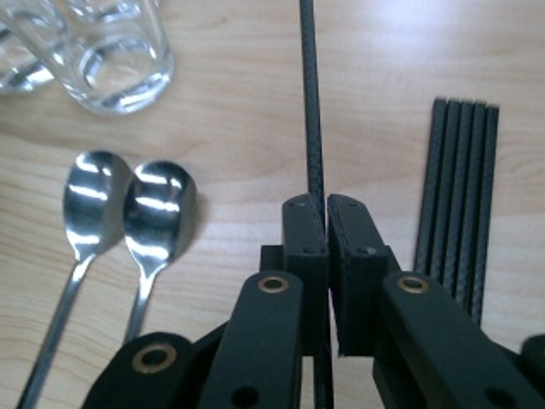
the spot at pixel (x=22, y=103) distance to camera	23.1 centimeters
the spot at pixel (x=149, y=188) distance to camera	17.1 centimeters
the spot at pixel (x=499, y=109) distance to camera	19.5 centimeters
the spare chopsticks seen at (x=452, y=205) distance to camera	17.1 centimeters
the spot at pixel (x=43, y=241) distance to camera	19.0 centimeters
the spot at pixel (x=2, y=215) distance to camera	19.9 centimeters
viewer distance to the spot at pixel (x=392, y=363)	6.9 centimeters
